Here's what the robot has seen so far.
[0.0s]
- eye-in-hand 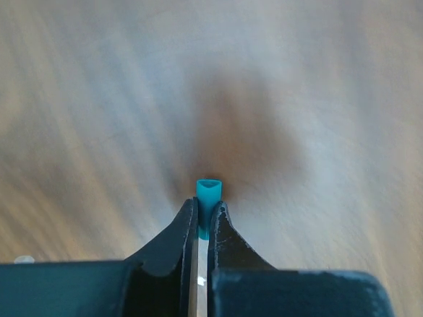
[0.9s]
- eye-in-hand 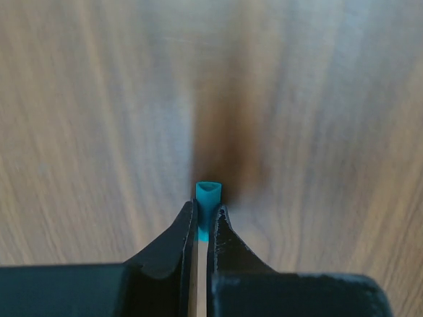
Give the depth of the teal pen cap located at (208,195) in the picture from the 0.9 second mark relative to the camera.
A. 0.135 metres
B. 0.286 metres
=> A. 0.135 metres
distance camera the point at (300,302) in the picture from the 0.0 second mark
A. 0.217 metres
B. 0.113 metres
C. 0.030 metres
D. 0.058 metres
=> C. 0.030 metres
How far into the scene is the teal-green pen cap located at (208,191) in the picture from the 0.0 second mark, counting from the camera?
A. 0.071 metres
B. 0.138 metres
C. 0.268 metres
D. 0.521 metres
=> B. 0.138 metres
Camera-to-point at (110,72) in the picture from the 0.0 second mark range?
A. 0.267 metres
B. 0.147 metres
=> B. 0.147 metres
